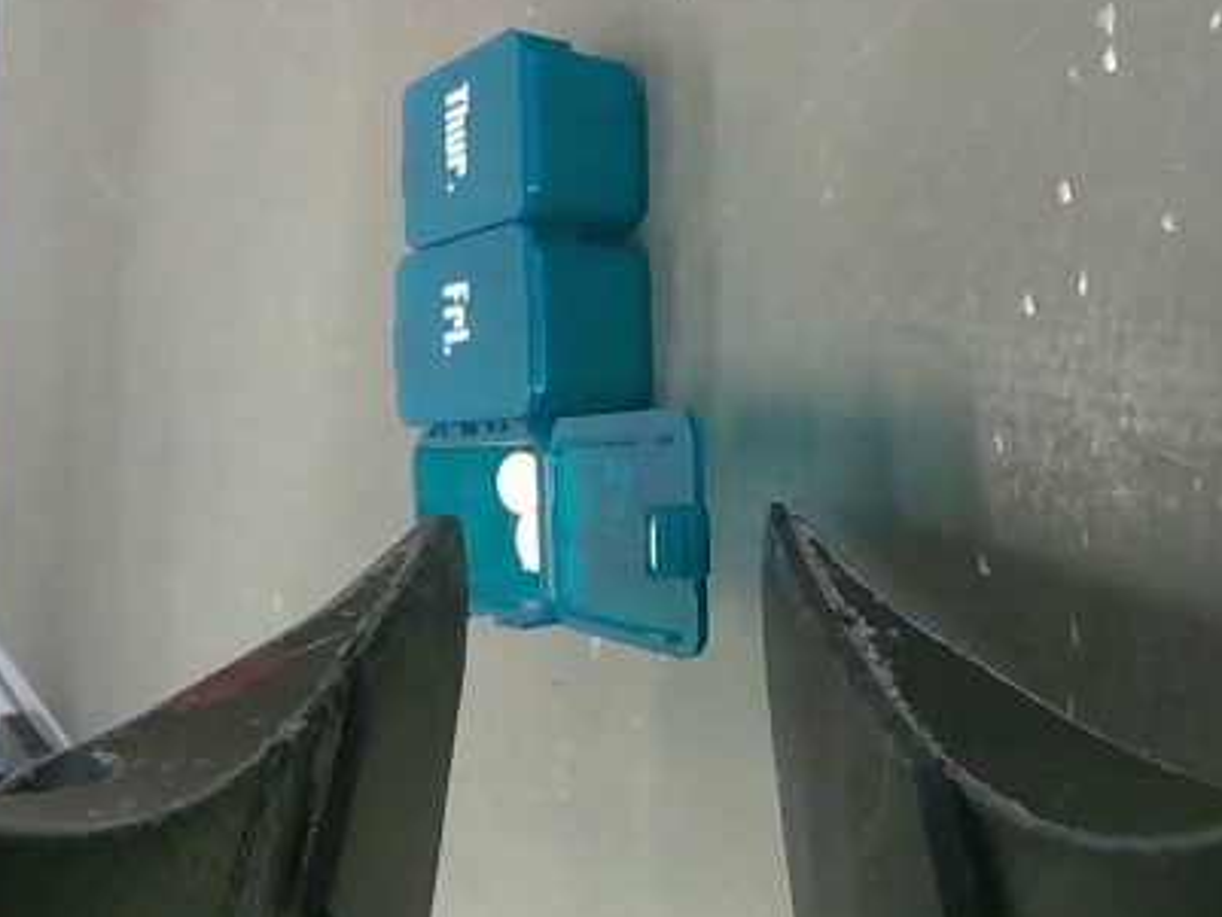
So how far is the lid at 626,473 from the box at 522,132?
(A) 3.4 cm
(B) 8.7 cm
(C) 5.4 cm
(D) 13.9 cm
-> (C) 5.4 cm
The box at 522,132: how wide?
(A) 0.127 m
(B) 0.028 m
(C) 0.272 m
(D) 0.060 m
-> (B) 0.028 m
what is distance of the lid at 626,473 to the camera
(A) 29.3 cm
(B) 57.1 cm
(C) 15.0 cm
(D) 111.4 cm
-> (C) 15.0 cm
